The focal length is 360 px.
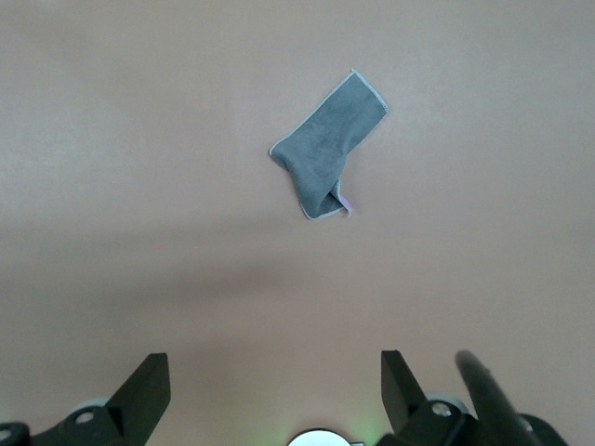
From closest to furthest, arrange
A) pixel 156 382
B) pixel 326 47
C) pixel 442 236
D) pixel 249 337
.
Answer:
pixel 156 382 → pixel 326 47 → pixel 442 236 → pixel 249 337

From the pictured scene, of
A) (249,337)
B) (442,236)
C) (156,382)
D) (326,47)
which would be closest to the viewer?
(156,382)

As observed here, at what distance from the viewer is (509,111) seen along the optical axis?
1.989 feet

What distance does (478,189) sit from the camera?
2.073ft

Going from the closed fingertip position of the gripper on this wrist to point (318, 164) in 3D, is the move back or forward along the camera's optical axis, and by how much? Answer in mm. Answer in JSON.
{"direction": "forward", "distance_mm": 455}

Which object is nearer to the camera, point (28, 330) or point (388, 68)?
point (388, 68)

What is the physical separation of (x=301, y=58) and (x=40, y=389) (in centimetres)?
81.0

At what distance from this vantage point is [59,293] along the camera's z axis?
2.216 ft

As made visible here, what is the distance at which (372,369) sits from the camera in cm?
70.0

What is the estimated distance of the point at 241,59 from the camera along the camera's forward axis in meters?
0.595

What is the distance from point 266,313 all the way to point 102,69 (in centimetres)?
51.3

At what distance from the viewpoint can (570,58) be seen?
0.589 metres

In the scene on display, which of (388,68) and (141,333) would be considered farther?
(141,333)

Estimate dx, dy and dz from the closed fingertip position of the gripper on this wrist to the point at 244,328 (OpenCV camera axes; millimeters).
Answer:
(-96, 139, 522)

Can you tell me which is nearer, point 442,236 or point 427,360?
point 442,236

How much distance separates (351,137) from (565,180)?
386 millimetres

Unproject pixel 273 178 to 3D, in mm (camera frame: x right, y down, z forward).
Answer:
(-46, -80, 632)

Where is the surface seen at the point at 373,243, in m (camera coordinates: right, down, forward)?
(0.133, 0.035, 0.652)

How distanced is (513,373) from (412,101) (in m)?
0.559

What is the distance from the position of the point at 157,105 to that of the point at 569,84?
0.695 metres

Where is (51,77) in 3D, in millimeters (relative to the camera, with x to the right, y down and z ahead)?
(-419, -248, 601)

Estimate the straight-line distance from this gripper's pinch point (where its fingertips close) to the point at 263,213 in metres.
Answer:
0.490

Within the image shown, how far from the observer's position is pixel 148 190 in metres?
0.639

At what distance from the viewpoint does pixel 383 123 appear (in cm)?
61.2

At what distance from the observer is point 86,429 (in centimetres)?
9.8

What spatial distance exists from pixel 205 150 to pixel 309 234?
0.233 meters

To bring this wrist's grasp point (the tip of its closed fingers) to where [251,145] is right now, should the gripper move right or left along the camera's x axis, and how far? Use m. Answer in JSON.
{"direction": "left", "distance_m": 0.073}
